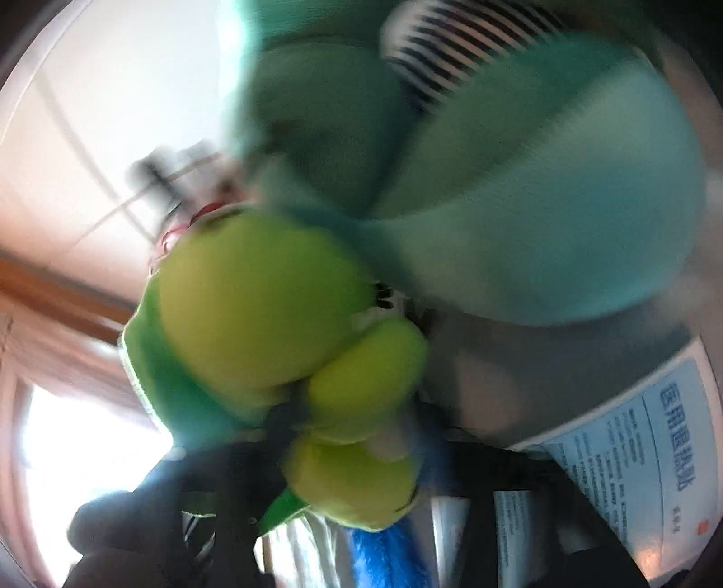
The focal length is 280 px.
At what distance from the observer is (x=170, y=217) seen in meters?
0.460

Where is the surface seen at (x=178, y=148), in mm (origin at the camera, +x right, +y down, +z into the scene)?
(-298, -272, 344)

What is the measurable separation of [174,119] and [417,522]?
558 millimetres

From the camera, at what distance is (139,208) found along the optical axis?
441mm

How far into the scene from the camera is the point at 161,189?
0.412m

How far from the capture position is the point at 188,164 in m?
0.376

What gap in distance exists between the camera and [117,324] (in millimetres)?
646

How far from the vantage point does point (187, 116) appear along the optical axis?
11.67 inches

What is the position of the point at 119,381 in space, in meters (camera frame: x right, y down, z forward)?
(-1.170, 0.354, 0.990)

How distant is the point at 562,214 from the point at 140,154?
0.583 meters

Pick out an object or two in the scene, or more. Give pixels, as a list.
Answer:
- teal plush [542, 217]

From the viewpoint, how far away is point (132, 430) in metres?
1.147

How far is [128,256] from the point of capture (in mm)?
566
